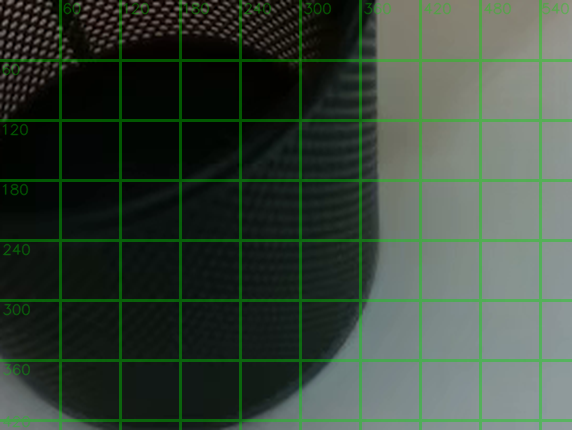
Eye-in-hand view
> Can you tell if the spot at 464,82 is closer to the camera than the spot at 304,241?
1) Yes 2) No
2
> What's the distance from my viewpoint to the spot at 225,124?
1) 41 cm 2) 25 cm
2
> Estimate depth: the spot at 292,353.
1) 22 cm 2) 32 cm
1
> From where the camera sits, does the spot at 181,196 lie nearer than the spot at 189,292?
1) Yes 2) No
1
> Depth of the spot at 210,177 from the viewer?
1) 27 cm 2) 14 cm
2
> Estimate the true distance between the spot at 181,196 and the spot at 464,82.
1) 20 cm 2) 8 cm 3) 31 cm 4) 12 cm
4
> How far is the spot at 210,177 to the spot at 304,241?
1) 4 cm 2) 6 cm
1
